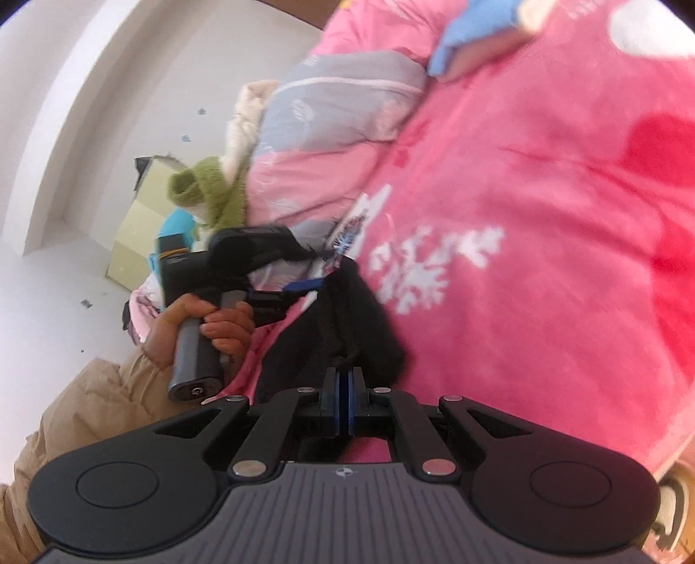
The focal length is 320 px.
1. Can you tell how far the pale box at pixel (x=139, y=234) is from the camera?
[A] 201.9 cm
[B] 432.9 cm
A
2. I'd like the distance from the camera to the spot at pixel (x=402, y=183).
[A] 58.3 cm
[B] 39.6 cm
B
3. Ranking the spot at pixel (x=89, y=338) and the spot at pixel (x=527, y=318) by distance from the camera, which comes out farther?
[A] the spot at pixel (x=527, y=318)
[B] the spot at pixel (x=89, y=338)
B
